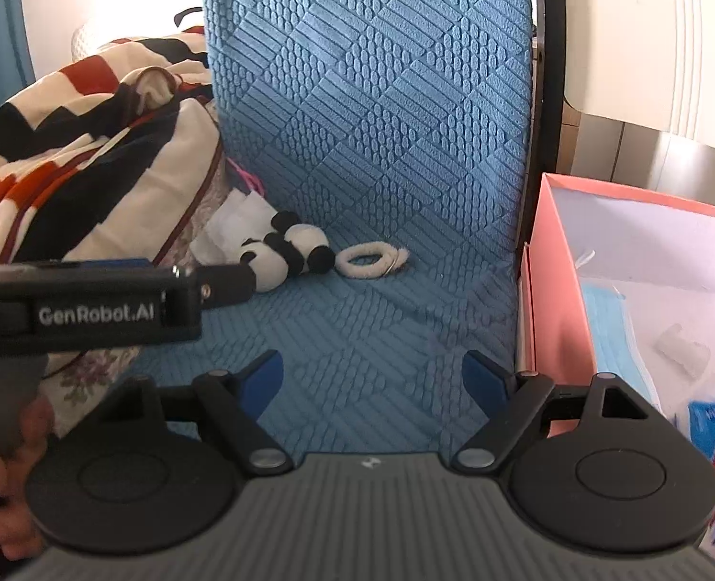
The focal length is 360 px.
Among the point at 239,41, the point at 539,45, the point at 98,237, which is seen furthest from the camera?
the point at 239,41

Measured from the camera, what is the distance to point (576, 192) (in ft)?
0.924

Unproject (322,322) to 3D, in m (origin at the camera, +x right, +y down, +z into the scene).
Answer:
(-0.035, 0.032, 0.348)

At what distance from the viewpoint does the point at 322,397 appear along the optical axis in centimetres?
28.7

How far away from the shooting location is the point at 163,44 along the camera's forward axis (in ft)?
1.774

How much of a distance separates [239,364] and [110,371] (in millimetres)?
150

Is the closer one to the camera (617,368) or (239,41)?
(617,368)

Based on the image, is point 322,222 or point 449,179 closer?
point 449,179

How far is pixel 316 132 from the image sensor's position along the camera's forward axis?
367mm

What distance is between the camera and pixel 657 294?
30.4 cm

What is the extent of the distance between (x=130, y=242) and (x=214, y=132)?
0.593 ft

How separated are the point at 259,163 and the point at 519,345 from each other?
0.360 meters

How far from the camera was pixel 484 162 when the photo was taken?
1.053ft

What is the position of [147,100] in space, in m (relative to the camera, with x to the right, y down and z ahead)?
(-0.306, -0.267, 0.389)

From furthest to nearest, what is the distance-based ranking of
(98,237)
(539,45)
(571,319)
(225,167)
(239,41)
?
(225,167) → (239,41) → (98,237) → (539,45) → (571,319)

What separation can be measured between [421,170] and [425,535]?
1.187 feet

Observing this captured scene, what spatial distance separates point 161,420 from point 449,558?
6.2 cm

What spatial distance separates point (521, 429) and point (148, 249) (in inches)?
14.63

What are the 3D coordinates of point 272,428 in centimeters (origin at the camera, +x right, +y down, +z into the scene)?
(-7.1, 11.3, 26.9)

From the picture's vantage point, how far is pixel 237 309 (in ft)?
1.229

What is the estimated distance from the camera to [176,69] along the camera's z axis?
487mm

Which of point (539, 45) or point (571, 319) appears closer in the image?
point (571, 319)

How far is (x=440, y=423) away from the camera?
0.845 ft
